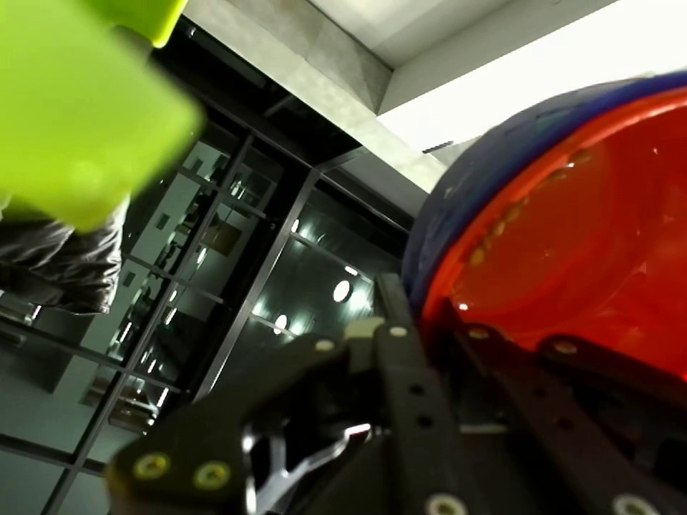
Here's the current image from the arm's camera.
**Question:** Pixel (631, 149) is how far from the camera (m)?
**Answer:** 0.18 m or so.

**Question:** Guess how far pixel (557, 345) is from the lens. [m]
**Answer:** It's about 0.12 m away.

**Question:** Tell me if pixel (359, 136) is nearer to the camera than 7.5 m. Answer yes or no.
**Answer:** Yes

**Question:** For this image, is the camera closer to pixel (376, 264) or not, when compared with pixel (214, 136)? Answer yes or no.
**Answer:** No

**Question:** Between pixel (398, 130) and pixel (205, 438), what's closest to the camera?
**Answer:** Pixel (205, 438) is in front.

**Question:** Please estimate how far pixel (631, 149) lies from pixel (376, 264). [m]
**Answer:** Close to 5.23 m.

**Question:** what is distance between pixel (205, 438) and pixel (359, 136)
[m]
**Answer:** Approximately 4.74 m.

